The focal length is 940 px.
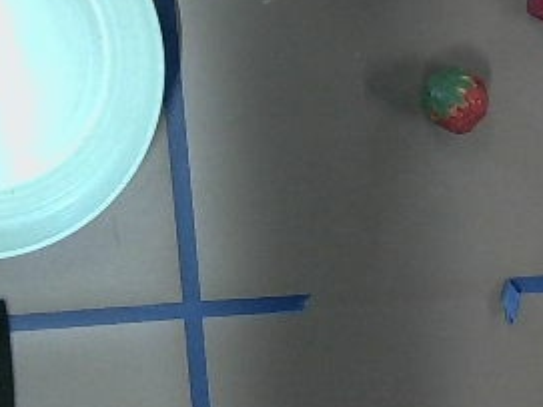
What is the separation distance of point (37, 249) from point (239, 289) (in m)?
0.110

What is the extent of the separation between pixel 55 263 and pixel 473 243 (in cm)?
22.2

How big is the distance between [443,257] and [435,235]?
0.013 m

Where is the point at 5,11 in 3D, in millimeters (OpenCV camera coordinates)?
(-131, -94, 446)

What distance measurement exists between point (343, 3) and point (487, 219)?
0.454 ft

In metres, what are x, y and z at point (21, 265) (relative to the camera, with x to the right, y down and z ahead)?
(-0.134, 0.033, 0.500)

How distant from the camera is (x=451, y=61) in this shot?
1.545ft

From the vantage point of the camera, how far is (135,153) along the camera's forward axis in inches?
18.10

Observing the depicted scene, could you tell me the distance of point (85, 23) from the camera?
448 millimetres

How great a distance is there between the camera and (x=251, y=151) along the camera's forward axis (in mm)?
483

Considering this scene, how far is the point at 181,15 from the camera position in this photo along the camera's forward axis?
1.499ft

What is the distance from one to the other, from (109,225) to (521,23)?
9.25 inches

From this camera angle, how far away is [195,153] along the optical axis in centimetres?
48.2

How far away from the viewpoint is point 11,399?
14.7 centimetres

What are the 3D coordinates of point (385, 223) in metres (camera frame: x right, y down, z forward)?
(0.060, 0.010, 0.499)

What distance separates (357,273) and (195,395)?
11.4 centimetres

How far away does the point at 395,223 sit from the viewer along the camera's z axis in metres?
0.500

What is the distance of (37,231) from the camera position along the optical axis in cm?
47.3
